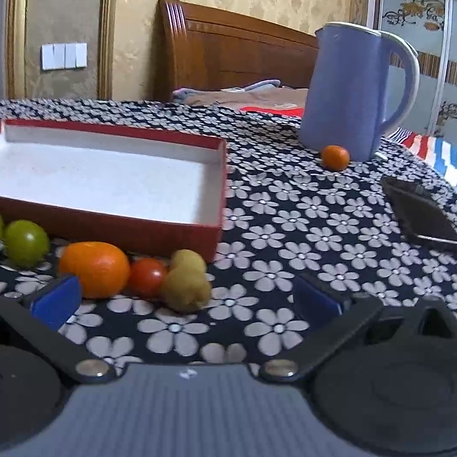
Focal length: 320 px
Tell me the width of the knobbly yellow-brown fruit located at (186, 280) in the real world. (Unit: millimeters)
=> It's about 31 millimeters across.
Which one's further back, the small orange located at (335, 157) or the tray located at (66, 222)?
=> the small orange
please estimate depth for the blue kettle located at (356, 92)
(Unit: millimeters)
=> It's roughly 460 millimeters from the lens.
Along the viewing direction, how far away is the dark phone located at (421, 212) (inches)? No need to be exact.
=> Close to 12 inches.
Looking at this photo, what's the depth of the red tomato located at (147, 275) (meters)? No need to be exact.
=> The camera is 0.20 meters from the red tomato located at (147, 275).
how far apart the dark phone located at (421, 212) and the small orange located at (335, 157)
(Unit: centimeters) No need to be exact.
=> Around 16 centimeters.
